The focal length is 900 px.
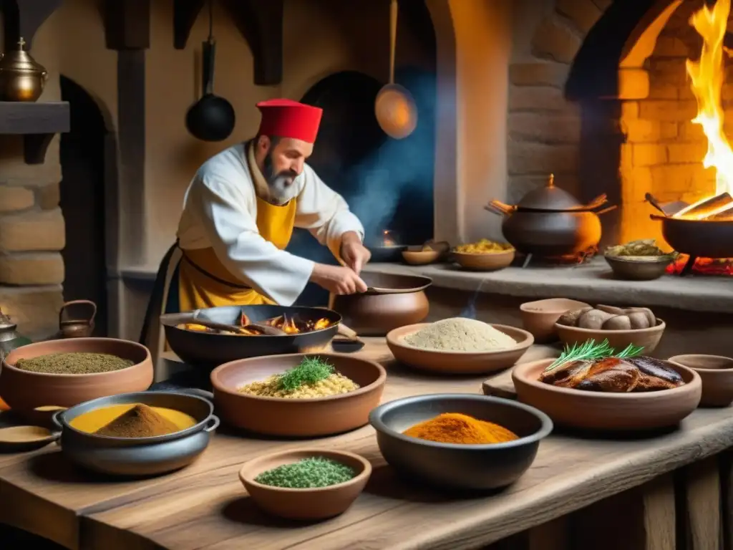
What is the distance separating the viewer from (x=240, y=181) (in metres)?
3.25

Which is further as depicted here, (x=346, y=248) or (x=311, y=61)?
(x=311, y=61)

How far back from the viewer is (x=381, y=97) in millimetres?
5059

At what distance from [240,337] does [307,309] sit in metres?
0.39

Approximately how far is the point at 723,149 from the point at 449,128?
4.73 ft

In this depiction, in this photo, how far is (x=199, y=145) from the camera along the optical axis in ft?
17.7

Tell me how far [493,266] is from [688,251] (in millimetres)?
914

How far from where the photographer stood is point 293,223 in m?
3.66

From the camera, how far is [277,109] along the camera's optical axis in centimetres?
323

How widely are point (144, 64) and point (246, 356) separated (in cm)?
345

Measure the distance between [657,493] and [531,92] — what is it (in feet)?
11.2

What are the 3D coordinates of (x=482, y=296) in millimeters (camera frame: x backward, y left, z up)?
(-4387, -565, -106)

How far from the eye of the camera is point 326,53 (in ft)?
18.8

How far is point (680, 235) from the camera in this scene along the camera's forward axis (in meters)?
4.03

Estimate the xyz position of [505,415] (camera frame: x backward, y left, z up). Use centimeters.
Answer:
(-175, -27, -27)

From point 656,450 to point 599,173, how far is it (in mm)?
3410

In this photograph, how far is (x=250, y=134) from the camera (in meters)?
5.65

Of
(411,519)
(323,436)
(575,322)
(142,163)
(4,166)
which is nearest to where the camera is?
(411,519)

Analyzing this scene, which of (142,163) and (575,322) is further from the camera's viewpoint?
(142,163)

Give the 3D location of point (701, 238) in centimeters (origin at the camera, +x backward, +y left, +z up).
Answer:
(-396, -147, 16)

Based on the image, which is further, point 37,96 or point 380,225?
point 380,225

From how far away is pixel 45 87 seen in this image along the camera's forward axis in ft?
13.8

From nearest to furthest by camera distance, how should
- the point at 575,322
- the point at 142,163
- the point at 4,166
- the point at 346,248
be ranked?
the point at 575,322, the point at 346,248, the point at 4,166, the point at 142,163
